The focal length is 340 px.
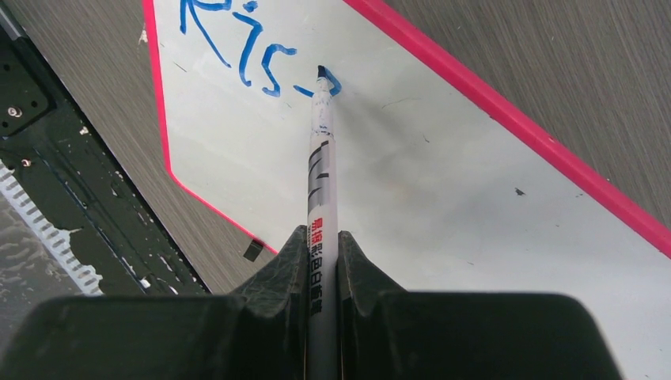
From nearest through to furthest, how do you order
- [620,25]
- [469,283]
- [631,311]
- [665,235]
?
[665,235]
[631,311]
[469,283]
[620,25]

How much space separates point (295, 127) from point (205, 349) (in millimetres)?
155

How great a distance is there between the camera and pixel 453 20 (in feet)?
1.048

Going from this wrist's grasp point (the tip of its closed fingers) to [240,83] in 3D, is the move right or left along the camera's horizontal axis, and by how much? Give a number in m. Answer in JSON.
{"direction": "left", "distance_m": 0.043}

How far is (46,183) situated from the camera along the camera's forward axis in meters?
0.366

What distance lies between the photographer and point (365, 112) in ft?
0.480

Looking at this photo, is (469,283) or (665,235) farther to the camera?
(469,283)

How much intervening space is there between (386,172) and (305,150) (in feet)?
0.158

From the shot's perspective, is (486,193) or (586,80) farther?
(586,80)

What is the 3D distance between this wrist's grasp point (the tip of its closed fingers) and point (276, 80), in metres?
0.075

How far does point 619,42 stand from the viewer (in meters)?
0.319

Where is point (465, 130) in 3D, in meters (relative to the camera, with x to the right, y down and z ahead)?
(0.050, -0.024, 0.128)

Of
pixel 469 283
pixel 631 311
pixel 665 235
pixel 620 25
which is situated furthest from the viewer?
pixel 620 25

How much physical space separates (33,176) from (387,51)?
0.420 m

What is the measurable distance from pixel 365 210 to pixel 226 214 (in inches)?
7.05

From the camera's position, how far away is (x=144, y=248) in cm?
38.2

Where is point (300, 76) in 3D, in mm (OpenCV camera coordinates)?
(-14, -52, 150)

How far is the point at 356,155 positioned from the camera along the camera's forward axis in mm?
171

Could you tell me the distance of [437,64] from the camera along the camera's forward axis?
0.115 meters

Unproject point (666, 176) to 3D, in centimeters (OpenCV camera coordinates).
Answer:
(34.2, -1.8, 34.5)

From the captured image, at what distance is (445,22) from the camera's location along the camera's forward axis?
0.320 metres

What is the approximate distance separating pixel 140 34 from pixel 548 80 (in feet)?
1.311

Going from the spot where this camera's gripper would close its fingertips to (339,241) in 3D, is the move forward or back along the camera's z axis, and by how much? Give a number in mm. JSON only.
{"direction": "back", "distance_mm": 26}

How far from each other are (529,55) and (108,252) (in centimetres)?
48.8

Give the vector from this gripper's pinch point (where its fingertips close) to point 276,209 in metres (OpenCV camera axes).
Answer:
(-0.039, -0.006, 0.116)

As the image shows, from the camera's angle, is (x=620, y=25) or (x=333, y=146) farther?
(x=620, y=25)

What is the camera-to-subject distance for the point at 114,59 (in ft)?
1.104
